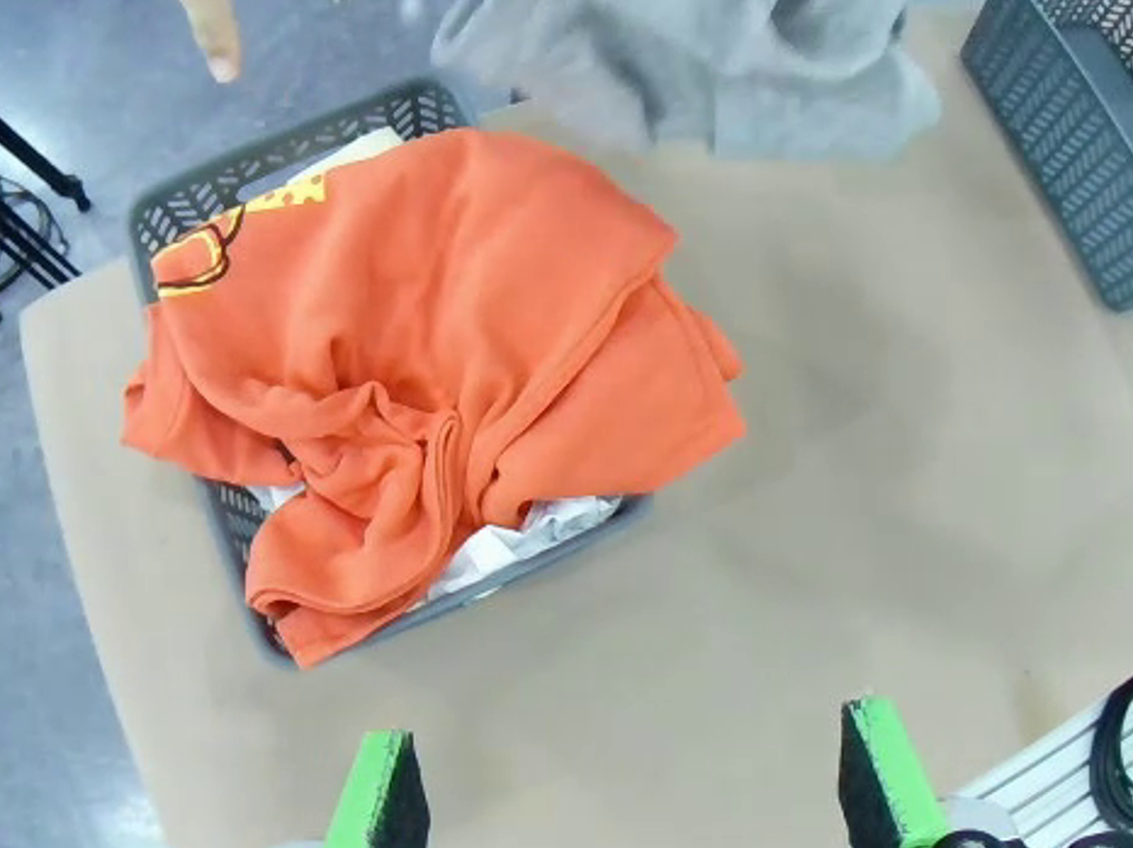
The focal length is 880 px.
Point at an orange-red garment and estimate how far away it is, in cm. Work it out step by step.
Position in the image: (436, 331)
Opposite edges: (317, 178), (494, 524)
Size in the image = √((494 − 317)² + (524 − 178)²) = 389 px
Physical size ≈ 19.6 cm
Depth = focal length × physical size ÷ size in the image = 880 × 19.6 ÷ 389 = 44.3 cm
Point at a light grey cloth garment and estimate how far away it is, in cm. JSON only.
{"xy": [728, 20], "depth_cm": 28.4}
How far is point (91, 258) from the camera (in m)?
1.49
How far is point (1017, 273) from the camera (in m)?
0.64
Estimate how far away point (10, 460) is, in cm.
140.4
